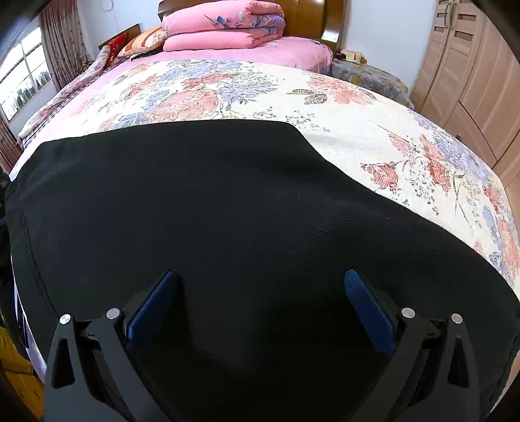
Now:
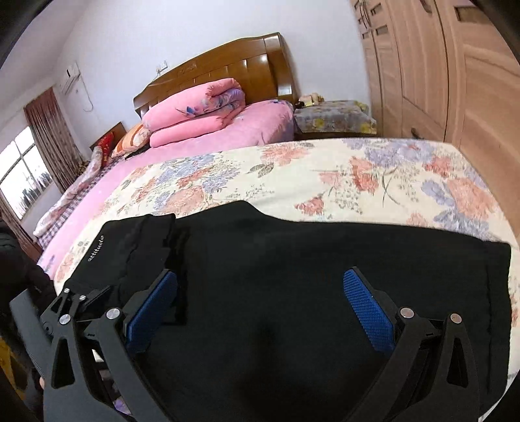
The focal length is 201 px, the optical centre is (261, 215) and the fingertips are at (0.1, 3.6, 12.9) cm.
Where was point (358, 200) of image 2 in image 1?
[433, 194]
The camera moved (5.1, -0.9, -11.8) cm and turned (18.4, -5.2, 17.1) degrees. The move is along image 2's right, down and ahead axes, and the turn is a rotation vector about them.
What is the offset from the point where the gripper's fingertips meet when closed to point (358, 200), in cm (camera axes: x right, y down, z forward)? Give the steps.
Match in image 1: (433, 194)
Lens distortion: too large to triangulate
Depth by eye: about 26.3 cm
Right of the camera: about 13.9 cm
Down from the camera: about -2.2 cm
Offset = (right, down, depth) - fingertips = (13.9, -2.2, 26.3) - (0.1, 3.6, 12.9) = (13.8, -5.8, 13.4) cm
Would the fingertips close on that exact spot? no
